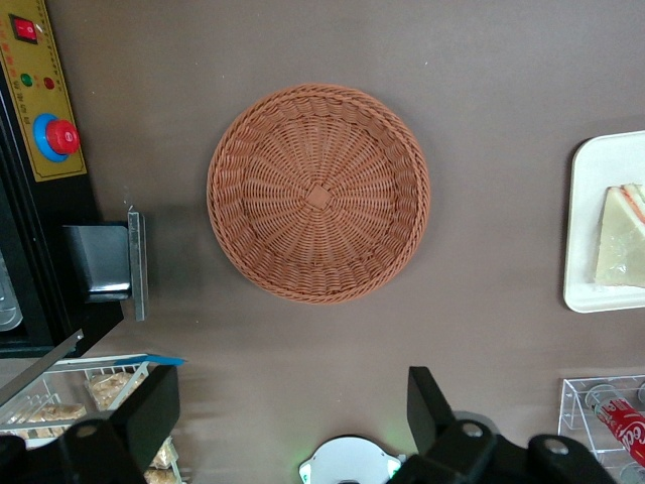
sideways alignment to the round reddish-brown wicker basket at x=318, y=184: right 6 mm
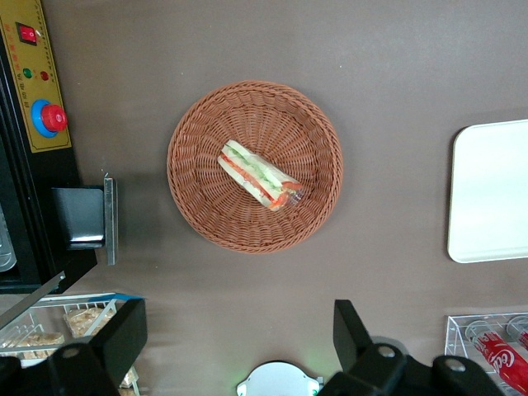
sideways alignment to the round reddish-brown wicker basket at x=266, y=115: right 16 mm
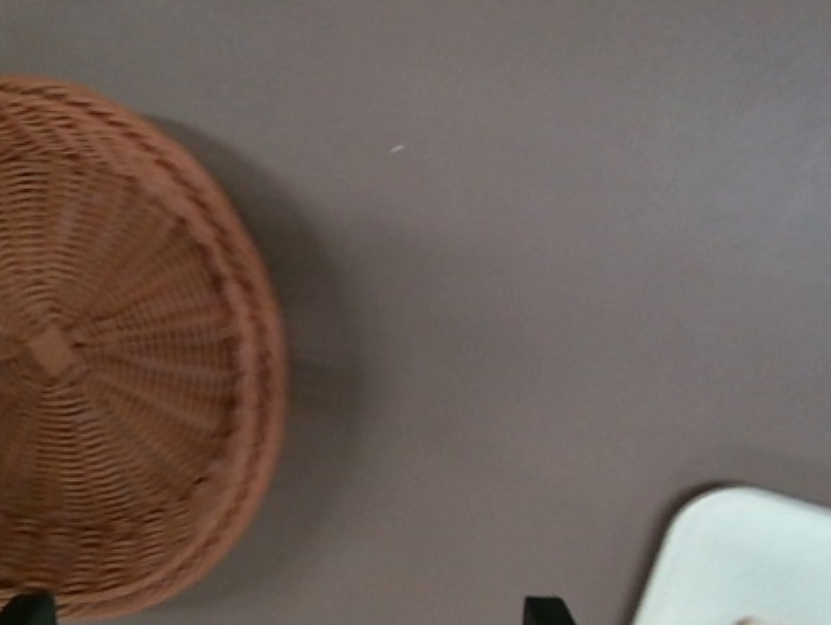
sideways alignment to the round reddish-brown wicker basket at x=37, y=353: left 170 mm
